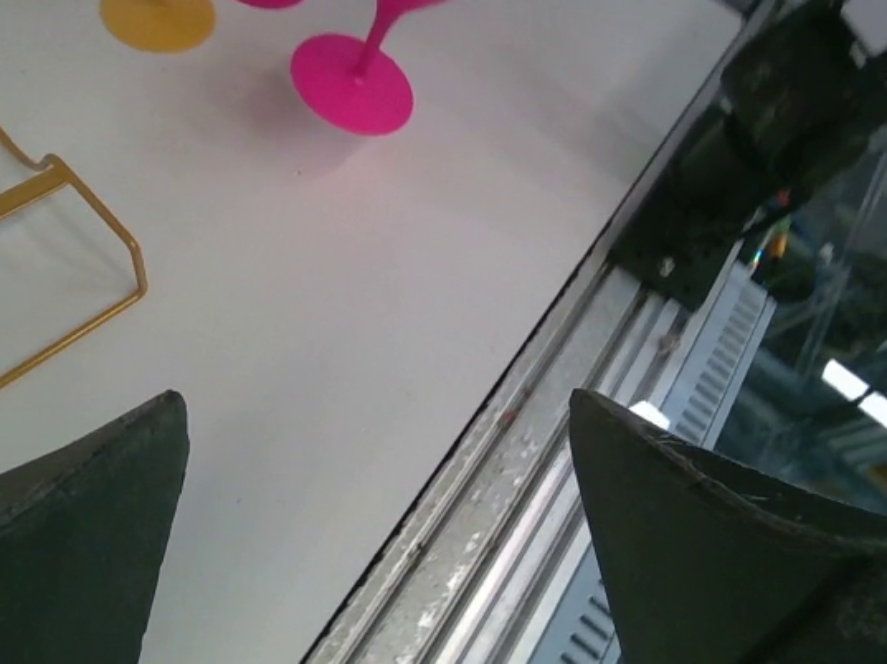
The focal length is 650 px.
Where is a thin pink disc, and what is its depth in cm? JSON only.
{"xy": [372, 104], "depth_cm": 36.1}
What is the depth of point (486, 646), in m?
0.315
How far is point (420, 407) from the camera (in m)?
0.361
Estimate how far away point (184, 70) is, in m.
0.422
